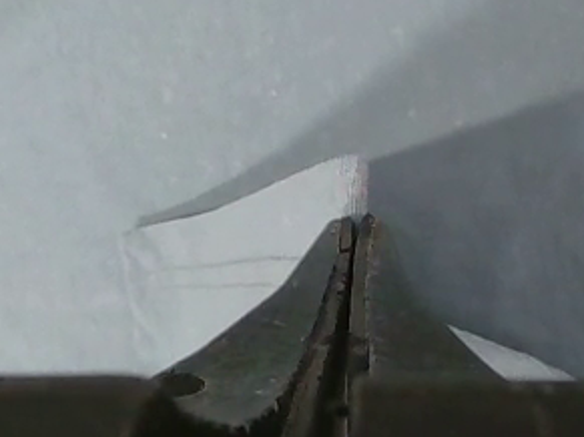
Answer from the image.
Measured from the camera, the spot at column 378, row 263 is 12 centimeters away.
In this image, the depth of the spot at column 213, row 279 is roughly 31 centimeters.
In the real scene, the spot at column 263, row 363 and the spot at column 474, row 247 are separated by 19 centimeters, point to point.
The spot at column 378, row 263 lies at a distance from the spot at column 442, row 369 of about 4 centimeters.
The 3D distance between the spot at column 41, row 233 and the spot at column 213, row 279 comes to 8 centimeters.
